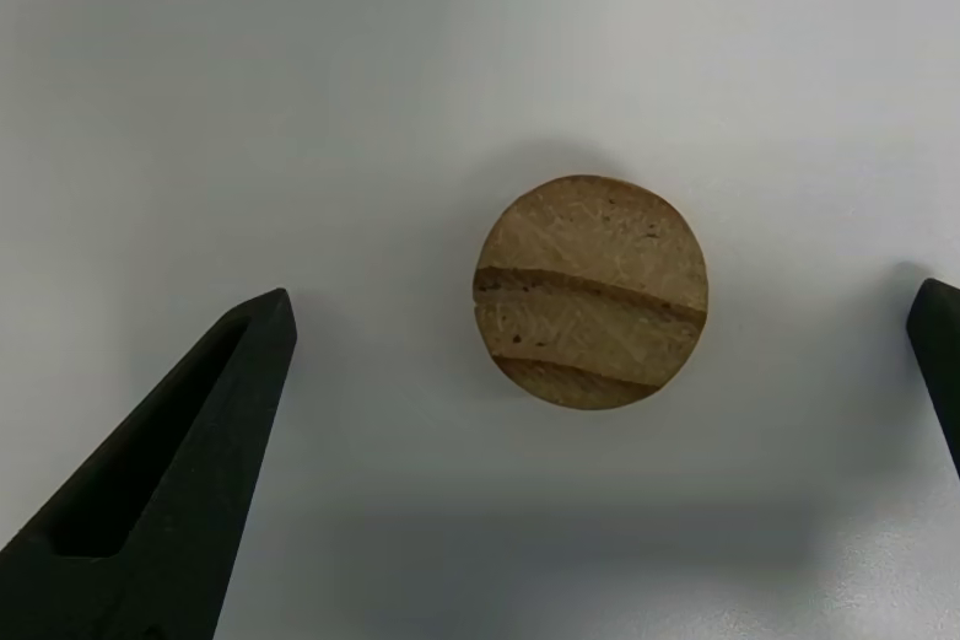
1. How wide is the small tan striped cylinder where the fingers would close on it?
Approx. 3.2 centimetres.
2. depth from camera for the small tan striped cylinder
Approx. 10.8 centimetres.
